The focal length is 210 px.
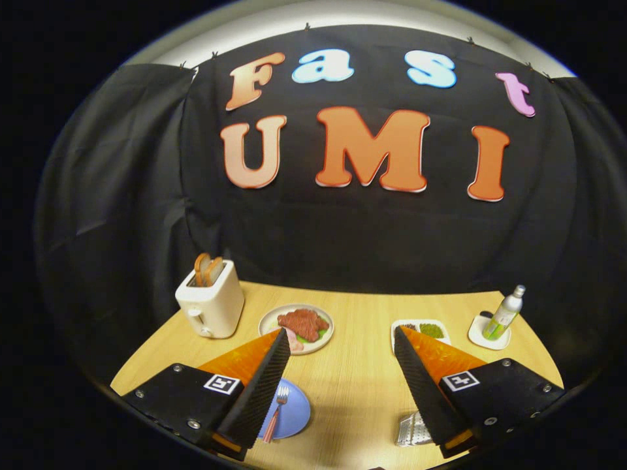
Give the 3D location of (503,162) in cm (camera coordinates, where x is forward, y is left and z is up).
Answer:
(47.5, -63.9, 30.7)

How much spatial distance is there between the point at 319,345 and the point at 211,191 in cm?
80.3

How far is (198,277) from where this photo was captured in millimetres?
485

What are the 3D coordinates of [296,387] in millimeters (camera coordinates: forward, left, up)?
(312, 47, -334)

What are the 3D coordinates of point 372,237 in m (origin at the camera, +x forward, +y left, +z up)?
(0.702, -0.198, -0.008)

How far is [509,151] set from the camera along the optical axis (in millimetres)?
451

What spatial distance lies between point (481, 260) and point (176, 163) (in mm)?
1392

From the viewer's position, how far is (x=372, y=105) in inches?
21.86

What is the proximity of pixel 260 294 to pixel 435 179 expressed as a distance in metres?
0.728

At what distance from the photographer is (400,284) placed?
2.380ft

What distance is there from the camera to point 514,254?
56.0cm

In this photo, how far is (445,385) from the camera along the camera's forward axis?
0.054 m

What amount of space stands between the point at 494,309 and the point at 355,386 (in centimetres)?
56.1

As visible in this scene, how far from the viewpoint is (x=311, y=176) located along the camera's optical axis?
27.43 inches

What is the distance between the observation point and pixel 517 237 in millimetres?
538

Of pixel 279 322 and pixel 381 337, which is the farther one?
pixel 279 322

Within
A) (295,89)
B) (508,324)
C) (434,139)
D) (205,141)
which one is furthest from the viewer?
(205,141)

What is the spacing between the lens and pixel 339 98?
0.575 meters

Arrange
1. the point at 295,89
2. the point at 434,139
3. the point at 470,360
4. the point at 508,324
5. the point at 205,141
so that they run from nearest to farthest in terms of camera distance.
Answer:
the point at 470,360 → the point at 508,324 → the point at 434,139 → the point at 295,89 → the point at 205,141

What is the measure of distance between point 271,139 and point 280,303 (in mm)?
644

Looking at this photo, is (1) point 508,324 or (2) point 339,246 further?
(2) point 339,246

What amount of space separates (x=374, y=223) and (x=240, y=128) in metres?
0.662
